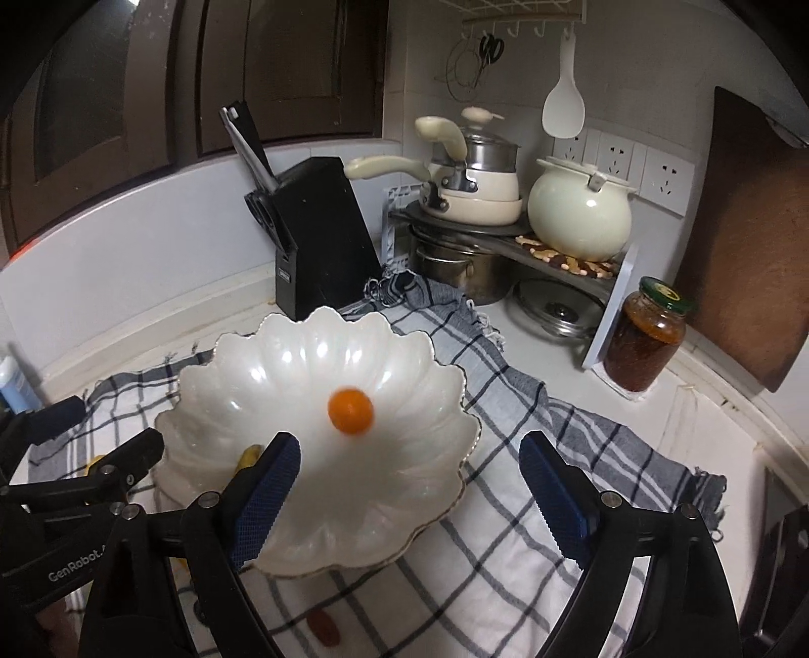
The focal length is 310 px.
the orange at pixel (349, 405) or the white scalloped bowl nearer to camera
white scalloped bowl
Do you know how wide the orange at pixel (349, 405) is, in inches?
1.8
